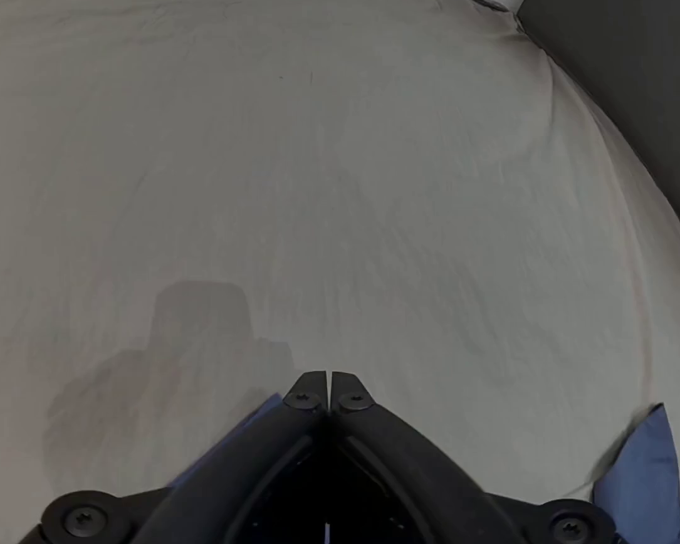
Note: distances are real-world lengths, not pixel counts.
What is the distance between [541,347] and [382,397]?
146 millimetres

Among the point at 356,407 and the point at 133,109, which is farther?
the point at 133,109

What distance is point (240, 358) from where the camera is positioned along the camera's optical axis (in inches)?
7.28

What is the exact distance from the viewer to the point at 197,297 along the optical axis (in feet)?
0.628

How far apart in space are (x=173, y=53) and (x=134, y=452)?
0.338 meters

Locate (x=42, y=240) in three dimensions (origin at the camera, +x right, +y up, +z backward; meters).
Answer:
(-0.181, 0.012, -0.168)

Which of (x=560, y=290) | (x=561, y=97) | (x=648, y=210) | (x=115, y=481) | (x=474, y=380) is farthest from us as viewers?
(x=561, y=97)

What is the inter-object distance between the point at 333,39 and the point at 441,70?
0.163m

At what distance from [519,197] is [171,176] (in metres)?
0.328

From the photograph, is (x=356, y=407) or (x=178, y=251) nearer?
(x=356, y=407)

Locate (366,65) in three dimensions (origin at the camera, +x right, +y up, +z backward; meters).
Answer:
(0.032, 0.242, -0.372)

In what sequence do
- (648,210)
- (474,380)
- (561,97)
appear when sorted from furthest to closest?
(561,97), (648,210), (474,380)

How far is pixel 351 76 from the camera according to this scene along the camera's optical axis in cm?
34.8

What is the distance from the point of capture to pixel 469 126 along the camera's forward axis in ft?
1.231

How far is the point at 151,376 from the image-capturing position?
16.3cm

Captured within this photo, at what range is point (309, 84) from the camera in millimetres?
317

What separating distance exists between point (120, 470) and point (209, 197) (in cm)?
17.3

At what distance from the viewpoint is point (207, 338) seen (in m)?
0.183

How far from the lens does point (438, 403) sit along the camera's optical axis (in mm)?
208

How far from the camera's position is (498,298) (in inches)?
10.36

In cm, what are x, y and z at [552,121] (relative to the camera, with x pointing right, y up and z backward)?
(35.6, 23.6, -48.7)

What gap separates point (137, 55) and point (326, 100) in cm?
19.6
